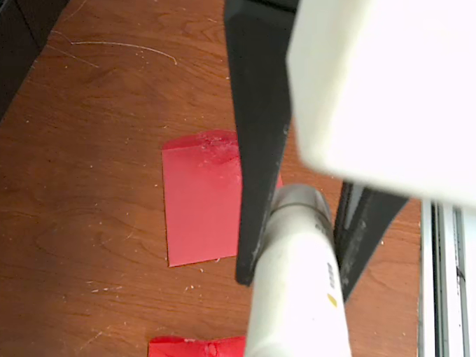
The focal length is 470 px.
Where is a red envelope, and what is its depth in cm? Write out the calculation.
Pixel: (200, 159)
Endpoints: (199, 134), (207, 260)
Size in pixels = √((207 - 199)² + (260 - 134)²) = 126 px
True size ≈ 11.7 cm
Depth = focal length · true size / size in pixels = 470 · 11.7 / 126 = 43.6 cm
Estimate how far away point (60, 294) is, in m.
0.390
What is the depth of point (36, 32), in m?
0.476
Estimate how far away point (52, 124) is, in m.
0.464
